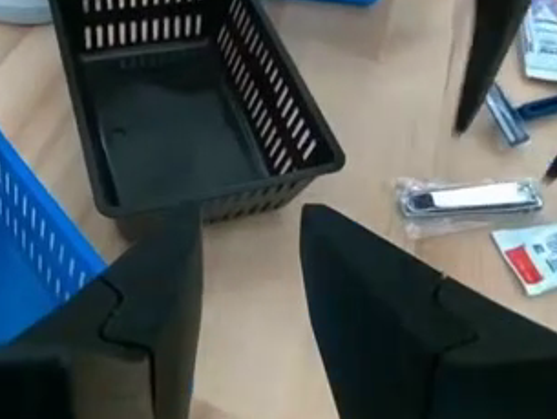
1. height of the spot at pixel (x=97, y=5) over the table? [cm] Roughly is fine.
4 cm
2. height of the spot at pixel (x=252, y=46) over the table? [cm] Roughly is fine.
3 cm
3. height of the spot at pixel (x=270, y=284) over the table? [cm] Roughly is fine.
0 cm
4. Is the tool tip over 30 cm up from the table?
no
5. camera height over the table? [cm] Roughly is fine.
26 cm
